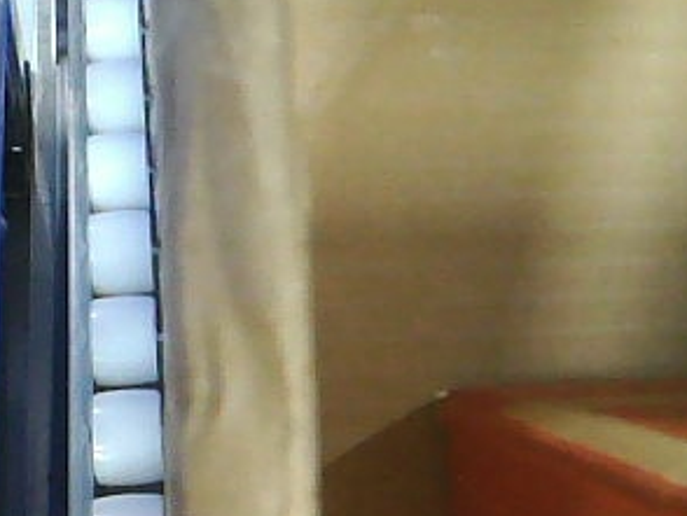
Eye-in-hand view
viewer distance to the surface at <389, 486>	27.2 cm
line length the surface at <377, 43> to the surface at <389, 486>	10.5 cm
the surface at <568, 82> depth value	28.4 cm
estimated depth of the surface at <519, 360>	27.8 cm
